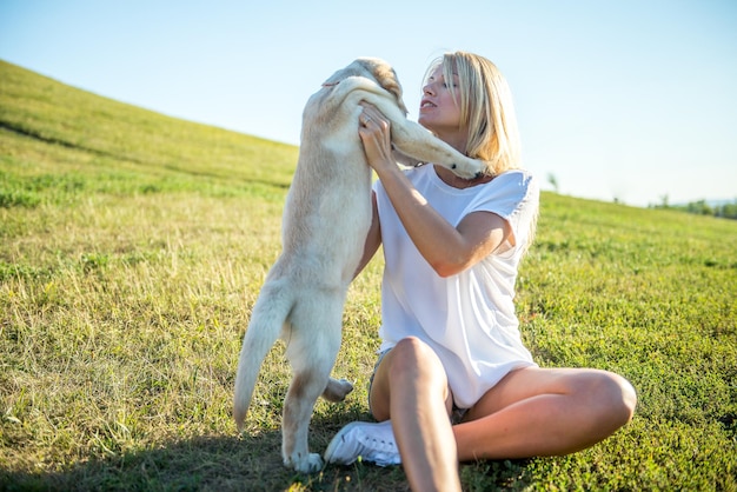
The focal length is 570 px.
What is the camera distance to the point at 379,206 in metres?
3.36

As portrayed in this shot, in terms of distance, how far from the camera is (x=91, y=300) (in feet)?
15.5

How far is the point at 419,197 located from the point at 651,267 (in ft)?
21.2

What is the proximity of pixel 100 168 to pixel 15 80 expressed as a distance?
19.6 meters

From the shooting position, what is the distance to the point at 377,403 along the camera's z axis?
306 cm

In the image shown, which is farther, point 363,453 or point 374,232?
point 374,232

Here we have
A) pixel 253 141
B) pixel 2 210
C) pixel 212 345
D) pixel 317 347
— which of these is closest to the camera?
pixel 317 347

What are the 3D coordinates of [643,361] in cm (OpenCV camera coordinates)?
(210, 89, 438)

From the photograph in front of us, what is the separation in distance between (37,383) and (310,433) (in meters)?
1.70

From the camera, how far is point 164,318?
4.52 meters

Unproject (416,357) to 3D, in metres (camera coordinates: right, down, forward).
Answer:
(0.22, 0.51, 2.64)

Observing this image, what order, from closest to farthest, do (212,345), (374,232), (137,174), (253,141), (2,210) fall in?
(374,232) → (212,345) → (2,210) → (137,174) → (253,141)

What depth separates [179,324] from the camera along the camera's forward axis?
4.40m

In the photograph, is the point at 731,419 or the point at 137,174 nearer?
the point at 731,419

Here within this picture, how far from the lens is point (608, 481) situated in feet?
9.23

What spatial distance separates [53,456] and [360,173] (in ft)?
6.90

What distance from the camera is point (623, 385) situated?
8.48 ft

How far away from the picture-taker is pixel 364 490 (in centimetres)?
272

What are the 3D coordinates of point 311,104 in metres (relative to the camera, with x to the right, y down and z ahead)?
(-0.31, -0.77, 3.09)

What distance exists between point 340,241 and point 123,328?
7.76 ft

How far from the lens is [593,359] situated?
4336mm

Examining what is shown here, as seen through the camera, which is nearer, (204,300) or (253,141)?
(204,300)

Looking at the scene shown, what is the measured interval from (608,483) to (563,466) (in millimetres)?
215
